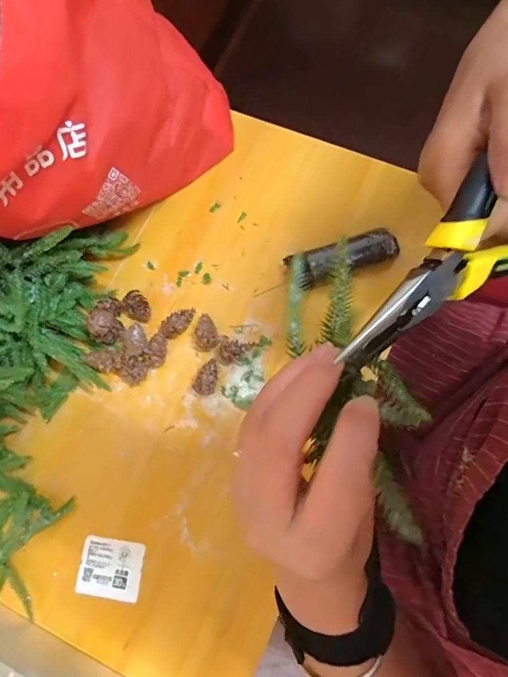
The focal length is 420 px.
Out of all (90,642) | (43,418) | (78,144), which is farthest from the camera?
(43,418)

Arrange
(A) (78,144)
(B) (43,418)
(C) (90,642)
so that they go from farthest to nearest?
(B) (43,418), (C) (90,642), (A) (78,144)

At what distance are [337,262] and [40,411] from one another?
33.6cm

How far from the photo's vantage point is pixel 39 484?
1.350ft

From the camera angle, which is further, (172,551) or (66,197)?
(172,551)

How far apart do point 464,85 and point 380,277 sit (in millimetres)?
242

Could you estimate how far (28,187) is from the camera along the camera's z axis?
0.320m

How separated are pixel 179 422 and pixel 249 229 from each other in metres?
0.219

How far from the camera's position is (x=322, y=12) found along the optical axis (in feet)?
2.012

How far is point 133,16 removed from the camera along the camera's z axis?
36.6 cm

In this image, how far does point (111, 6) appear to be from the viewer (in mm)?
347

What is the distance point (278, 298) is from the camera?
436 millimetres

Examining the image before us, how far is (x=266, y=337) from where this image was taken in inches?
16.85

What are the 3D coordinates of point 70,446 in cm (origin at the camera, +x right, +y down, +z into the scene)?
(-18.2, 10.7, 41.8)

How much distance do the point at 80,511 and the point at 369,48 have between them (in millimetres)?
737

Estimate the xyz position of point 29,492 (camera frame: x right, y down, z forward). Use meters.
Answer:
(-0.217, 0.149, 0.408)

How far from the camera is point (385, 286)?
0.423m

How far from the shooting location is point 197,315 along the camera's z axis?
0.440 meters

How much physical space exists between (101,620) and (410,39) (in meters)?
0.794

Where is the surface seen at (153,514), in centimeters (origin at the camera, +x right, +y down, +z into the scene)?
(-9.5, 16.6, 39.6)

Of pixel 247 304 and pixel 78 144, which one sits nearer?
pixel 78 144

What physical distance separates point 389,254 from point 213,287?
0.605ft
